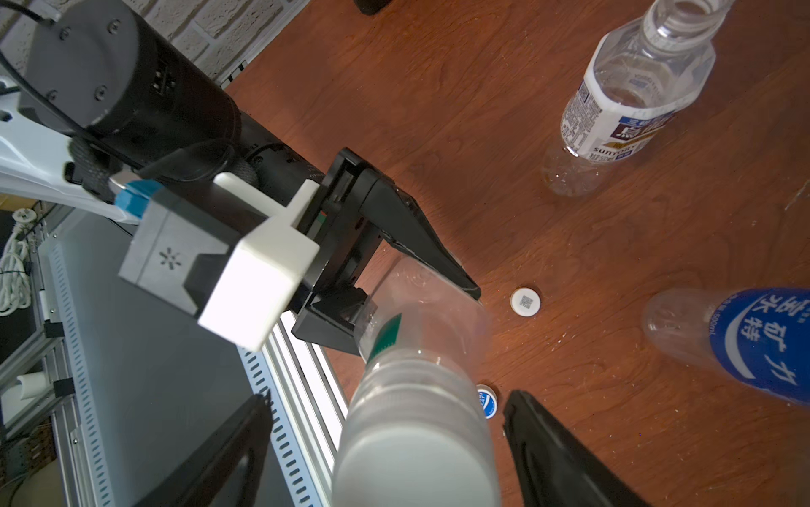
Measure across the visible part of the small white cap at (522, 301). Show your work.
Actual size ≈ 3.2 cm
Edges: (510, 300), (540, 304)
Size in pixels = sqrt((540 - 510)^2 + (304 - 300)^2) = 30 px
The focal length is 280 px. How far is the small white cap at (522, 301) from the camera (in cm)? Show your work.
Distance from the camera = focal length * actual size / size in pixels = 280 * 3.2 / 30 = 29.9 cm
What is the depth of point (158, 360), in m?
0.48
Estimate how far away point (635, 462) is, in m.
0.28
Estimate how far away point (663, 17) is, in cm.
13.9
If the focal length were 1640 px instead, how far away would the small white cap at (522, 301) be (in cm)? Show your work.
Distance from the camera = focal length * actual size / size in pixels = 1640 * 3.2 / 30 = 174.9 cm
